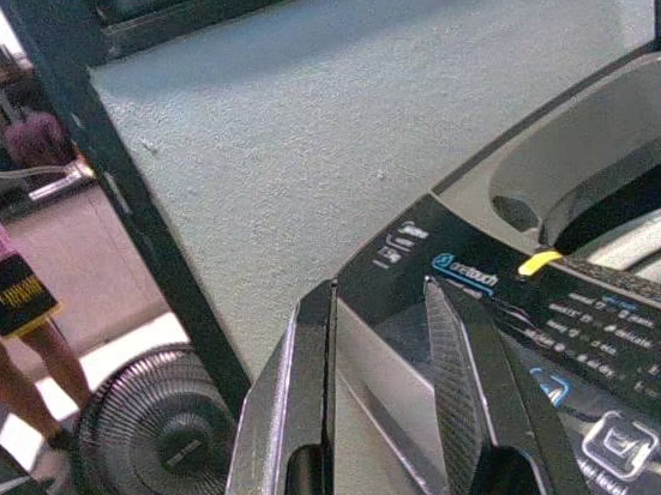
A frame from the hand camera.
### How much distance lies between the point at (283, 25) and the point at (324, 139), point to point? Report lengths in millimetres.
123

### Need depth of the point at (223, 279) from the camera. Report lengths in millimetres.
513

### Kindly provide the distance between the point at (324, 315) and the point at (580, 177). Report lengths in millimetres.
474

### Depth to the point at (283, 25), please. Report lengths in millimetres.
486

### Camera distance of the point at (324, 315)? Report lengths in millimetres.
91

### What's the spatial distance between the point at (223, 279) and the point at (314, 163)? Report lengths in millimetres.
159

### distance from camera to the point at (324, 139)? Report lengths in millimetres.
532

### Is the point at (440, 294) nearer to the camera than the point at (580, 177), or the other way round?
point at (440, 294)

